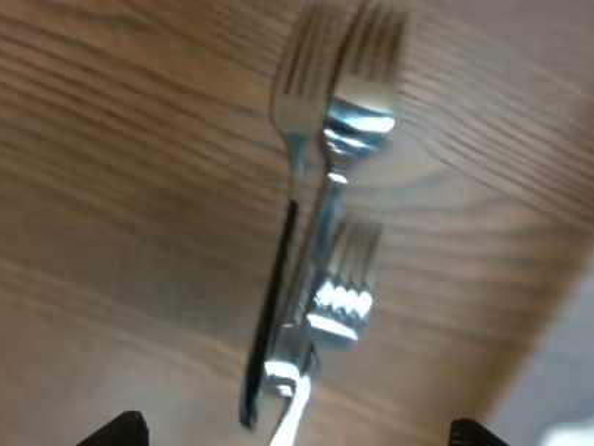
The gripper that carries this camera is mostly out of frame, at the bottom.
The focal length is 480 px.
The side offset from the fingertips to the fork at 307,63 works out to 3mm to the right.
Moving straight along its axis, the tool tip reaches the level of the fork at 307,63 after 152mm.
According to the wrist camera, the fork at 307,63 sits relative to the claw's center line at 60mm up.
